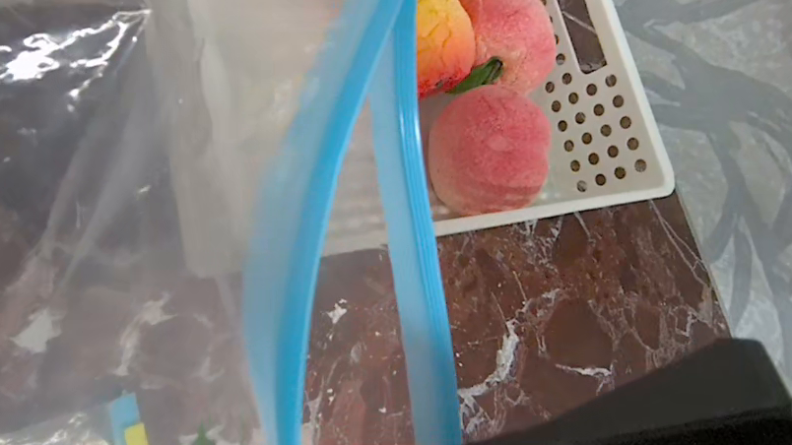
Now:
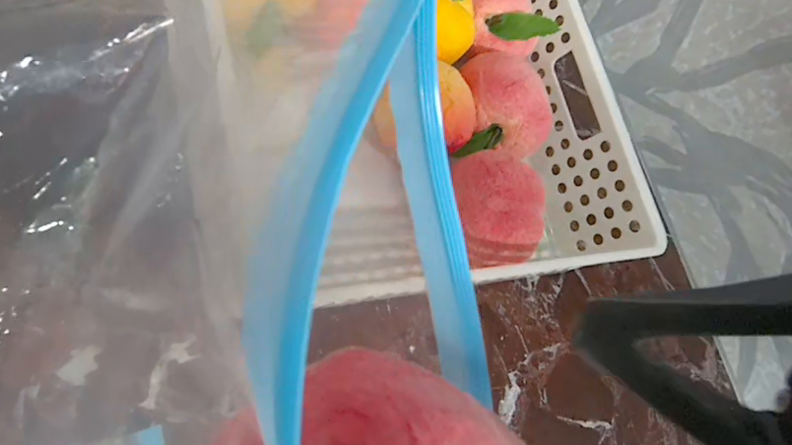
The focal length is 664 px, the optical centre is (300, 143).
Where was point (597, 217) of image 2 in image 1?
[600, 156]
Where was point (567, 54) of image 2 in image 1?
out of view
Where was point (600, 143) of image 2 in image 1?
[605, 77]
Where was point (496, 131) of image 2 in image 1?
[496, 65]
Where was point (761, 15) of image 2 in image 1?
out of view
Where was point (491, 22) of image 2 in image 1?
out of view
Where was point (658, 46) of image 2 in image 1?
out of view
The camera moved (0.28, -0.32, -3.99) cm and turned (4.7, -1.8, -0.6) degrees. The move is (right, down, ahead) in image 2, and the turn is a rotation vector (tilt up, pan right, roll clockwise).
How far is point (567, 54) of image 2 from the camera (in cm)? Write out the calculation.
Same point in image 1: out of view, so can't triangulate
Depth by eye: about 54.6 cm
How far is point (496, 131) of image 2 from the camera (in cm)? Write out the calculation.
Same point in image 1: (496, 65)
Lens distortion: small
With the camera's turn undone = (496, 65) rotated by (-4.7, 1.8, 0.6) degrees = (518, 121)
Parallax in x = 518 - 496 = 22 px
Pixels from centre = 518 - 300 = 218 px
Depth = (focal length * move right - pixels from centre * move ahead) / parallax = (664 * 0.28 - 218 * (-3.99)) / 22 = (185.92 - (-869.82)) / 22 = 1055.74 / 22 = 48.0 cm
